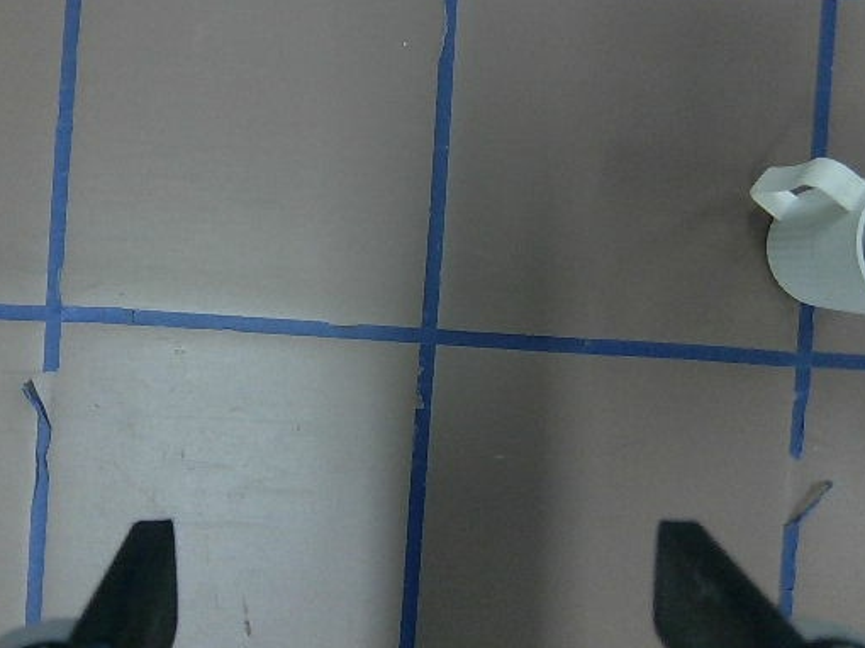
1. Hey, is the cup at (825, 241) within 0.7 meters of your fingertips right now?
yes
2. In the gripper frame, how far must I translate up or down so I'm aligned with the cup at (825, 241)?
up: 0.037 meters
